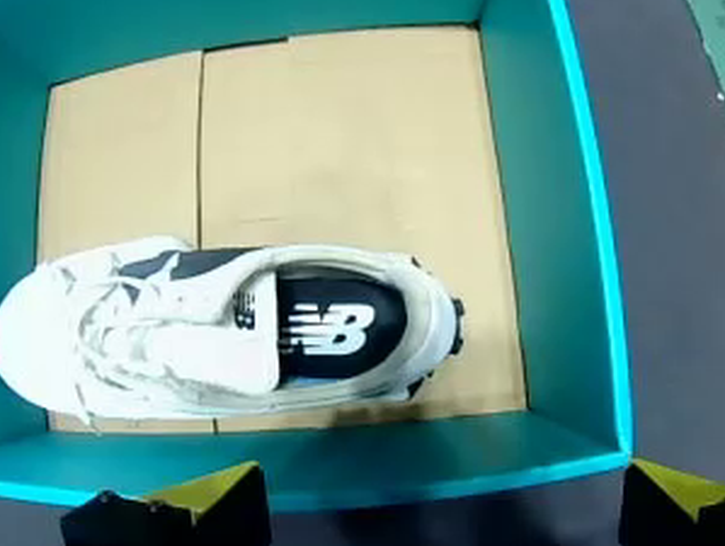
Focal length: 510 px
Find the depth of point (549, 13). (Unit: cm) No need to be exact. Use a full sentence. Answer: The distance from the camera to point (549, 13) is 22 centimeters.
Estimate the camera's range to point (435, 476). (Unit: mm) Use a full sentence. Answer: The z-distance from the camera to point (435, 476) is 199 millimeters.
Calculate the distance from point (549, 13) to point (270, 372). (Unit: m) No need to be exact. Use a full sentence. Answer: The 3D distance between point (549, 13) and point (270, 372) comes to 0.22 meters.
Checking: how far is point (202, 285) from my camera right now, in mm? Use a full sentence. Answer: Point (202, 285) lies at roughly 238 millimeters from the camera.
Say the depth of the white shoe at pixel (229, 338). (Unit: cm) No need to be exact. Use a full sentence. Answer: From the viewpoint of this photo, the white shoe at pixel (229, 338) is 24 centimeters away.
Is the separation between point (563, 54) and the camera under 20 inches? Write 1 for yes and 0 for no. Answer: 1
